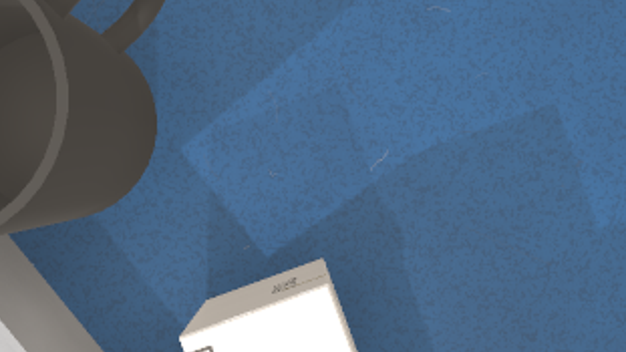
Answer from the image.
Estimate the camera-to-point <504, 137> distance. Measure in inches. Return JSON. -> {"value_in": 11.8}
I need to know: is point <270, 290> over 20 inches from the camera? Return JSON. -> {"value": false}
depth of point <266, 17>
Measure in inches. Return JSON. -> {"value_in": 11.7}
